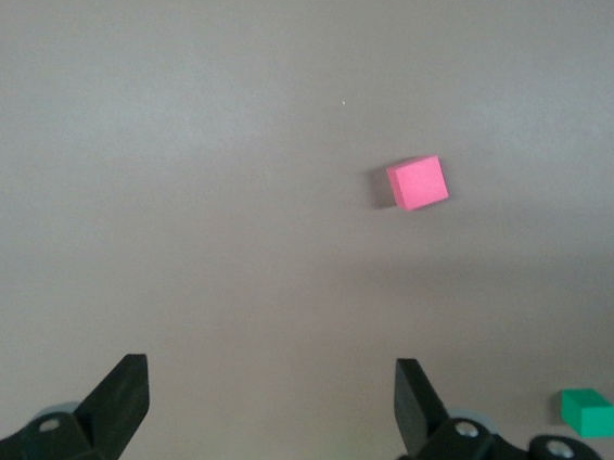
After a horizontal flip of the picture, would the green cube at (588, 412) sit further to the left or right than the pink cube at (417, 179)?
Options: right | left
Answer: left
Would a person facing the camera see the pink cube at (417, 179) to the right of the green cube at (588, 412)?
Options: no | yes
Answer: yes
